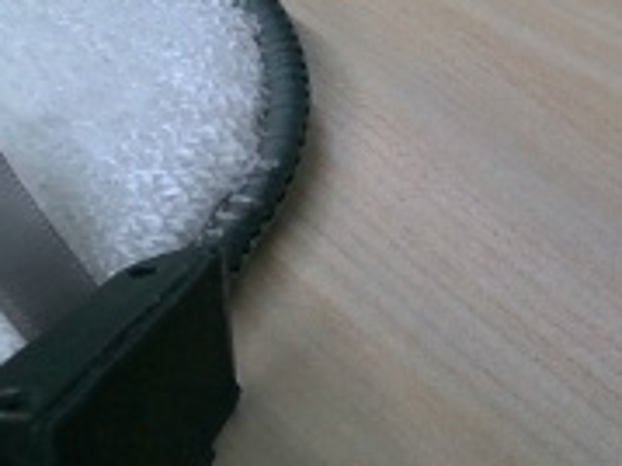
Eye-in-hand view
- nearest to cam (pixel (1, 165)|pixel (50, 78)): pixel (1, 165)
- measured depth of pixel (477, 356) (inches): 4.0
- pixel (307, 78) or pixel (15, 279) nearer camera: pixel (15, 279)
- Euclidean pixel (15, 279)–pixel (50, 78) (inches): 1.7
